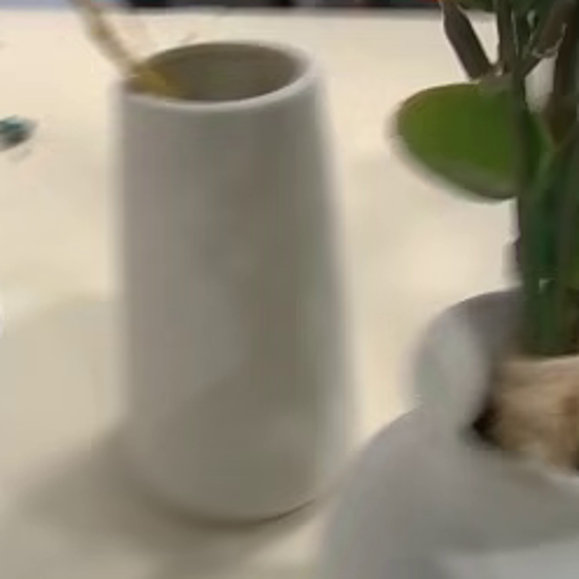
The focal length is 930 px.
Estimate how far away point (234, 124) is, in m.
0.247
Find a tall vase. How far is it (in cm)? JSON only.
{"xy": [232, 288], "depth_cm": 26.6}
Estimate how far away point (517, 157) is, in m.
0.143
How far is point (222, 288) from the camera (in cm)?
26.6
